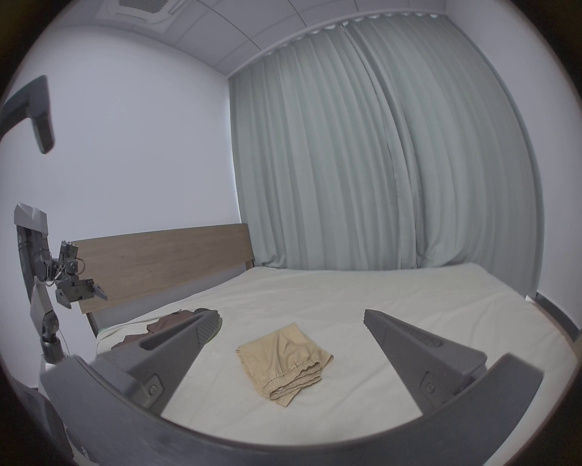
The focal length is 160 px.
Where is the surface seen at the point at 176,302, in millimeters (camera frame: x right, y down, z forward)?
(-739, 447, 838)

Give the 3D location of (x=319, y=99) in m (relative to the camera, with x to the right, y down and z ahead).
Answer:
(0.262, -1.183, 1.118)

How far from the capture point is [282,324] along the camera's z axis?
62.1 cm

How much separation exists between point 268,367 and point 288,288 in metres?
0.661

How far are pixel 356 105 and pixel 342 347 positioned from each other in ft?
5.023

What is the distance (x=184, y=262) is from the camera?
1022 millimetres

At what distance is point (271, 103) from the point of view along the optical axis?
1.318m

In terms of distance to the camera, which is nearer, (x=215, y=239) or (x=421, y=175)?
(x=421, y=175)

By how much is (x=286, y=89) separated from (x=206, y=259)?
1.746 metres

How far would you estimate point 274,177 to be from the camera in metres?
1.454

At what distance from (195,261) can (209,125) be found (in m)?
1.378

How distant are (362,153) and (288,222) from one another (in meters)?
0.853

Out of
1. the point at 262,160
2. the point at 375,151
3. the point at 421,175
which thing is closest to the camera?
the point at 421,175

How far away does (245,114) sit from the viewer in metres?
1.472

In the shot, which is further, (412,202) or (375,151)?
(375,151)

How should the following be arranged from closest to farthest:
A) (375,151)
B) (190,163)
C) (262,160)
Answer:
(375,151) < (190,163) < (262,160)

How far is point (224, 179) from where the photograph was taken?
151.2cm

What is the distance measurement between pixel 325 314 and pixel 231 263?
40.73 inches

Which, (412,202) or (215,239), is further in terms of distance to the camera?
(215,239)

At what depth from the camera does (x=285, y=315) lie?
691 mm

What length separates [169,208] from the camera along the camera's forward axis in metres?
1.014

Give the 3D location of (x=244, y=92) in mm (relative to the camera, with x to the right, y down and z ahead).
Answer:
(-553, -1690, 1451)

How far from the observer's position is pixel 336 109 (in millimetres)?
1056
